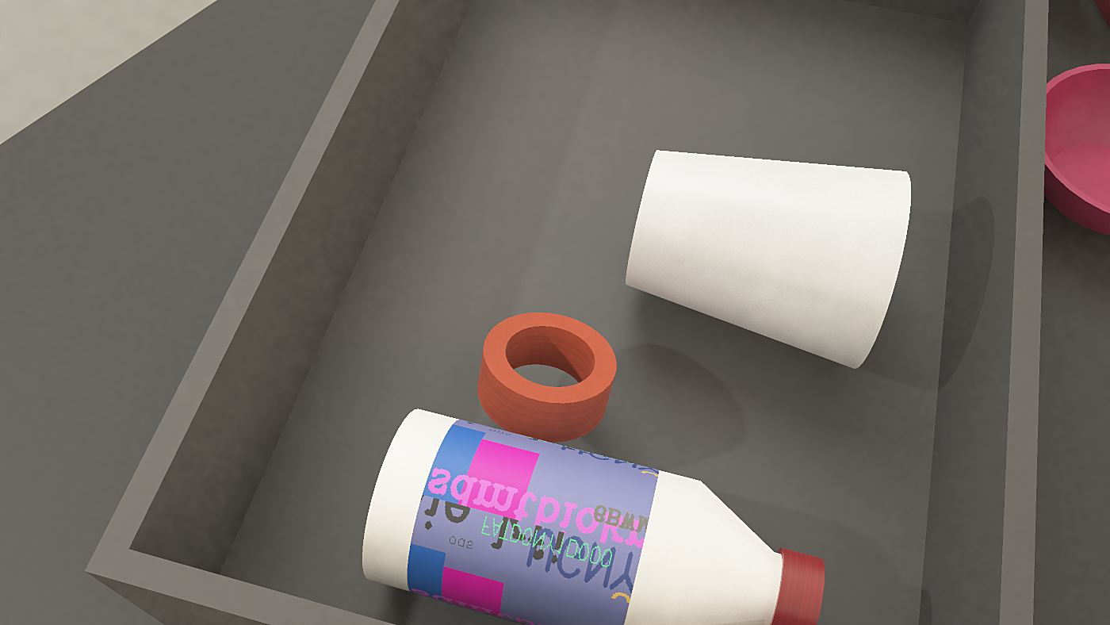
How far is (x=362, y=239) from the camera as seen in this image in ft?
1.36

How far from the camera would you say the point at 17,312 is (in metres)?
0.41

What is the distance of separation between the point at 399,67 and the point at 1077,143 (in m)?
0.31

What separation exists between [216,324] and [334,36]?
0.715ft

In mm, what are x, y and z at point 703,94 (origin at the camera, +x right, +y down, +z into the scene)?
(70, -103, 464)

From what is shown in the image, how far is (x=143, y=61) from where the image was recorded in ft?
1.56

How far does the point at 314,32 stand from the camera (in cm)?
48.6

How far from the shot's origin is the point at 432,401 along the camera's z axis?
1.259 ft

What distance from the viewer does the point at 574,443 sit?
37.6cm

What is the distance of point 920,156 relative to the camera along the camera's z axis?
44.7 cm

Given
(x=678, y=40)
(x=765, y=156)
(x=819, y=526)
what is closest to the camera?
(x=819, y=526)

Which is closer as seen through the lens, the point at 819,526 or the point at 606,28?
the point at 819,526

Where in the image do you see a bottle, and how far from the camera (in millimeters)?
(569, 536), 299 millimeters

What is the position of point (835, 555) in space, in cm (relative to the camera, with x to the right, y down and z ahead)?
(10.1, 8.8, 35.5)

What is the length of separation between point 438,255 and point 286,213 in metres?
0.09

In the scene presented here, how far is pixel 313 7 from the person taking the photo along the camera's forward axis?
49.5cm

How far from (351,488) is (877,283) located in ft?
0.66

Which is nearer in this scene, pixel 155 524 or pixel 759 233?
pixel 155 524
